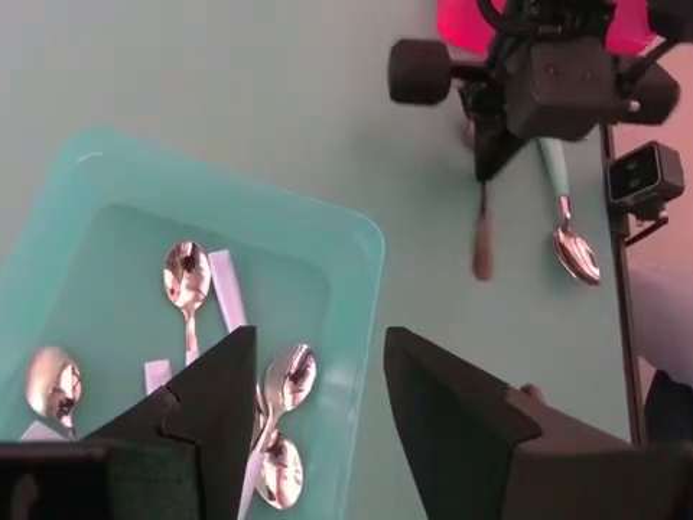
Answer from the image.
Question: how much do we shift the wrist sideways to center the fingers on the pale-handled spoon @ x=52, y=377
Give it in cm.
Answer: 13.7 to the left

Question: What distance lies between the pale teal tray @ x=129, y=200 and the tips of the gripper (cm)? Number only.
Answer: 23.7

Question: What's the lateral misalignment of the pale handle @ x=550, y=152 relative to the jaws (cm)?
Answer: 23.0 to the right

Question: how much further forward from the jaw tips to the pale handle @ x=550, y=152
Give it in cm. Number only.
Answer: 32.7

Question: remaining gripper advance to the pale-handled spoon @ x=52, y=377 (cm)? Number only.
Answer: 12.5

